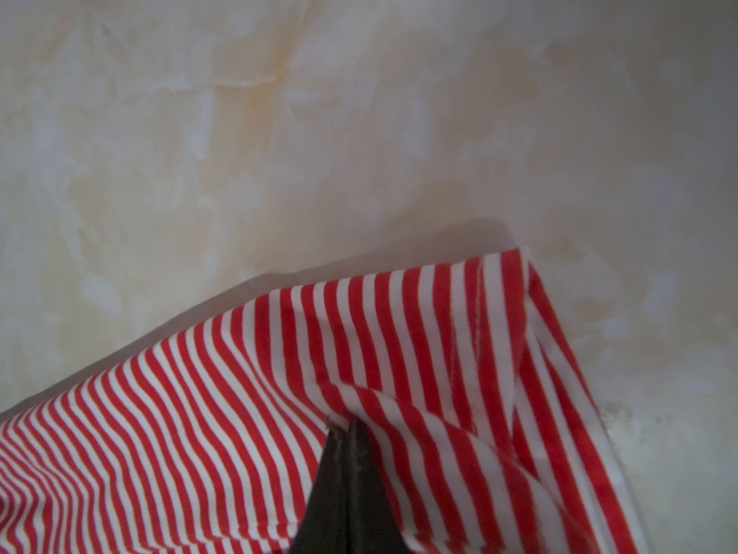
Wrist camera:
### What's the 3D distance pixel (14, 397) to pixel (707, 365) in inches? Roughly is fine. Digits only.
11

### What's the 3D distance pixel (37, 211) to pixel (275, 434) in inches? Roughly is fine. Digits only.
6

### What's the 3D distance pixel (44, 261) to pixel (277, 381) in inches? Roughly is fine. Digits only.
5

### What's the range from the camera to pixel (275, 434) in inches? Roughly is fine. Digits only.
5

